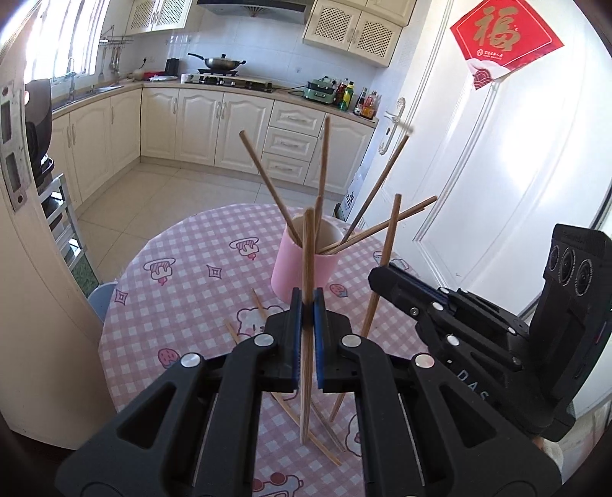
Quick one: depth of the surface at (231, 245) (m)? Answer in a sentence.
The camera is separated from the surface at (231, 245) by 0.39 meters.
Work out how far the surface at (296, 37) is from the camera's viewpoint. Give it in m. Answer in a sentence.
The surface at (296, 37) is at a depth of 1.59 meters.
Estimate the true distance between the surface at (296, 37) and the surface at (215, 333). Give it in m. Answer in a sentence.
The segment joining the surface at (296, 37) and the surface at (215, 333) has a length of 2.34 meters.
Given the surface at (215, 333) and the surface at (314, 124), return the one farther from the camera. Answer in a sentence.
In terms of distance to the camera, between the surface at (215, 333) and the surface at (314, 124) the larger belongs to the surface at (314, 124).
What's the distance to the surface at (211, 46) from the camera position (m)? Answer in a sentence.
The surface at (211, 46) lies at roughly 1.57 meters from the camera.
Can you tell how far the surface at (401, 118) is from the camera (m)? Answer in a sentence.
The image puts the surface at (401, 118) at a depth of 0.74 meters.
How much distance separates the camera from the surface at (193, 155) (m)? Answer in a sentence.
In this image, the depth of the surface at (193, 155) is roughly 1.80 meters.
